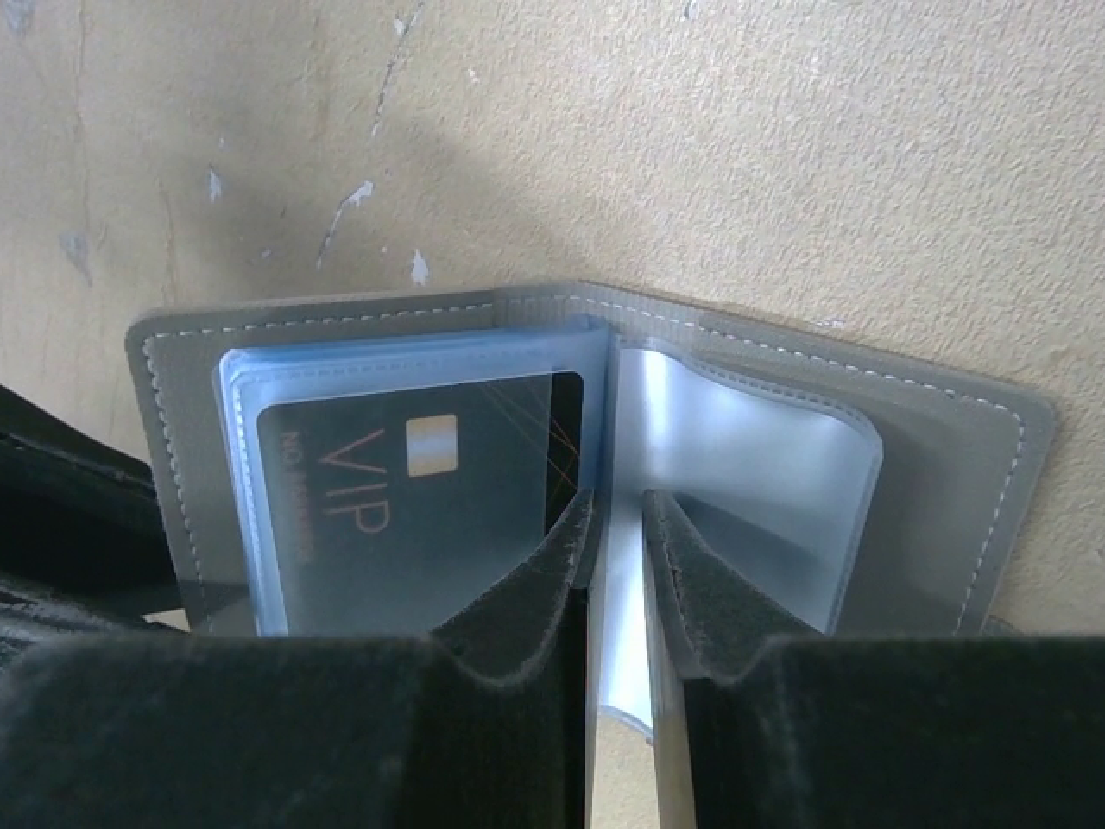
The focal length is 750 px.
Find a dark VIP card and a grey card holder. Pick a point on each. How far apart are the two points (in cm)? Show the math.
Dark VIP card: pixel (420, 475), depth ≈ 12.6 cm
Grey card holder: pixel (843, 456), depth ≈ 12.5 cm
Gap in the image plane ≈ 7.1 cm
Depth gap = 12.6 - 12.5 = 0.1 cm
Total distance = √(gap in the image plane² + depth gap²) = √(7.1² + 0.1²) = 7.1 cm
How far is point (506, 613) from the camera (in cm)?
8.4
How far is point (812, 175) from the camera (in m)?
0.117
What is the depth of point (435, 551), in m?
0.133
